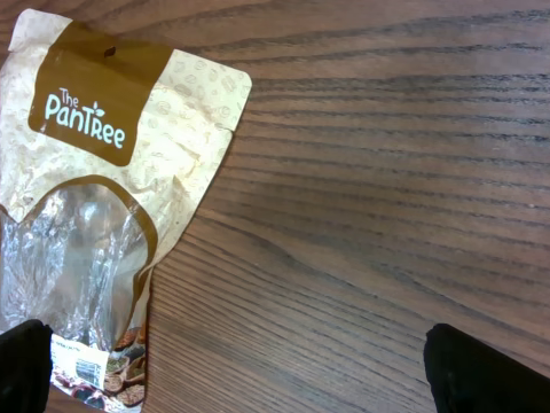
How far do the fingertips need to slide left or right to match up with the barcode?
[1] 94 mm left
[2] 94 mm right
1
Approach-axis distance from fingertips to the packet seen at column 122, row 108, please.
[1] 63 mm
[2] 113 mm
2
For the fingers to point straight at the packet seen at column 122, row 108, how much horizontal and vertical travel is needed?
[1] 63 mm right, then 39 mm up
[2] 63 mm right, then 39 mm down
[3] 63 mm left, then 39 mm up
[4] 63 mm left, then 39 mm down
3
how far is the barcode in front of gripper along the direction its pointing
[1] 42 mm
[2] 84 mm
2
